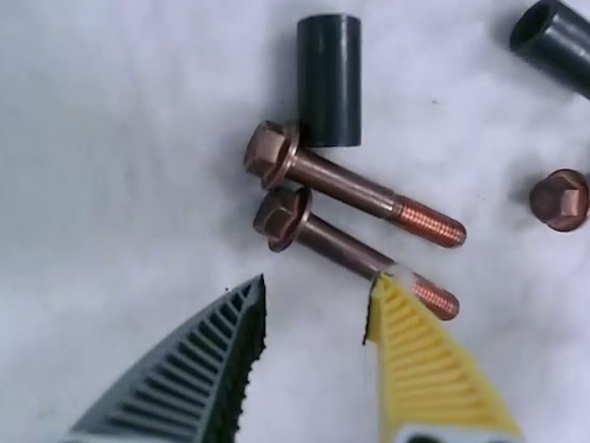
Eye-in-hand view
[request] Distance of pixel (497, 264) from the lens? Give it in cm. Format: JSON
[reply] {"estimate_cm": 16.2}
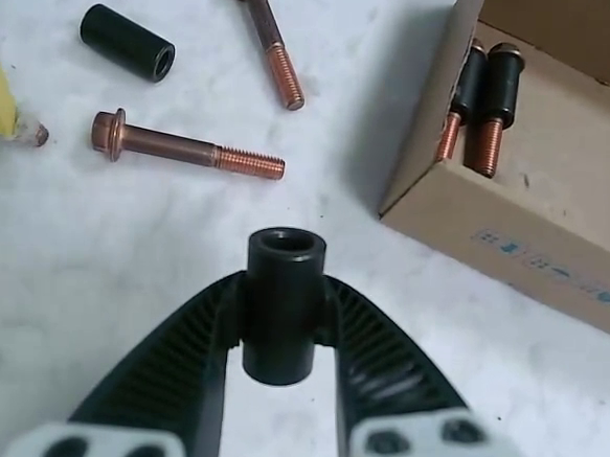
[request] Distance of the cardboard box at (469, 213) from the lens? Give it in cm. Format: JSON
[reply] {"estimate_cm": 16.7}
